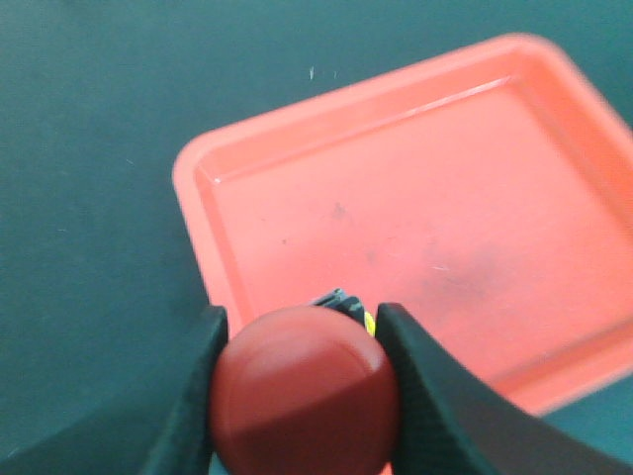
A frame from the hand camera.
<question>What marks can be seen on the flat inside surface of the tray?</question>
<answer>It has a few small dark spots and a faint darker smudge.</answer>
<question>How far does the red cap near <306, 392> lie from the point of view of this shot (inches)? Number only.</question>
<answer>3.3</answer>
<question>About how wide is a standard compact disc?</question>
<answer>A standard compact disc is about 12 centimetres across.</answer>
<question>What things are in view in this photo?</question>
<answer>A coral-red tray, a round dark red object, black gripper fingers, and a small black and yellow item partly hidden, all over a dark green surface.</answer>
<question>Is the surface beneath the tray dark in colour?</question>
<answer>Yes, the surface beneath the tray is dark.</answer>
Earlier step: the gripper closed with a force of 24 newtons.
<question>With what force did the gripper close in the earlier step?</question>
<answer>The gripper closed with a force of 24 newtons.</answer>
